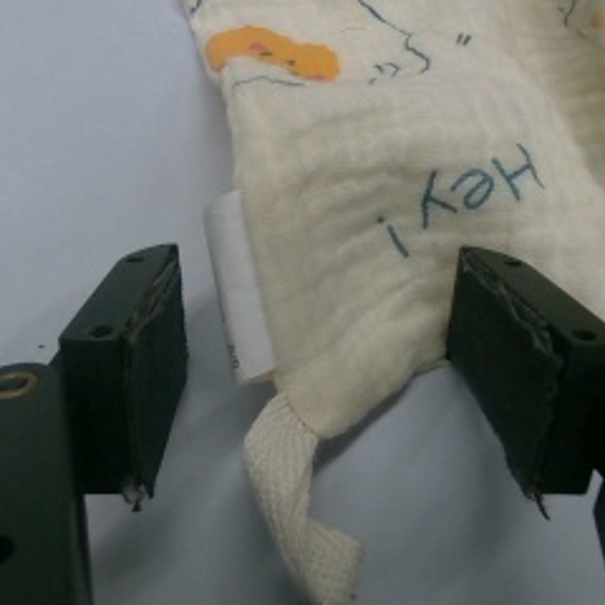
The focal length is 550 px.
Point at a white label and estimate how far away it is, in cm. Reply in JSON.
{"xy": [238, 296], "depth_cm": 8.3}
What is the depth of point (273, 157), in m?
0.08
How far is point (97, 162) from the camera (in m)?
0.13
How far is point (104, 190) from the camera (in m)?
0.12
